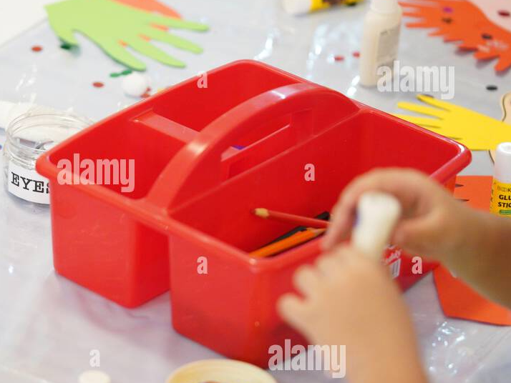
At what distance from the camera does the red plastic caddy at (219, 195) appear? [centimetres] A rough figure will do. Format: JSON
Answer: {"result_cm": 117}
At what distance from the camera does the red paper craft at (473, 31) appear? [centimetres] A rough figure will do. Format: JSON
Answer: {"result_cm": 156}
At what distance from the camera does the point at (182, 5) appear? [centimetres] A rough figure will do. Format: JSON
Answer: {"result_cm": 159}
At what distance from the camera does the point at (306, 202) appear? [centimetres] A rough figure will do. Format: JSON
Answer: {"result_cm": 124}
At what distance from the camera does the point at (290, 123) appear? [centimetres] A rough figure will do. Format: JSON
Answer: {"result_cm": 124}
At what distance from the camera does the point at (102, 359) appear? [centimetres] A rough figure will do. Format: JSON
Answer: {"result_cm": 114}
